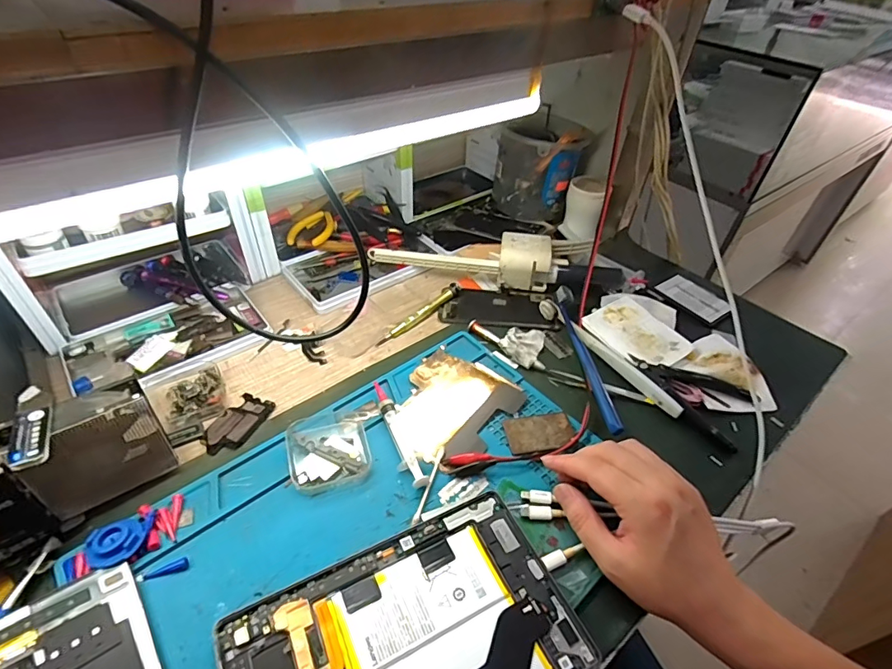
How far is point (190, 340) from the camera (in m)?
0.463
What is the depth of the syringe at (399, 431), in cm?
40.0
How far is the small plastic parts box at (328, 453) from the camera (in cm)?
38.4
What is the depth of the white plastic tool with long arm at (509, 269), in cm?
57.1
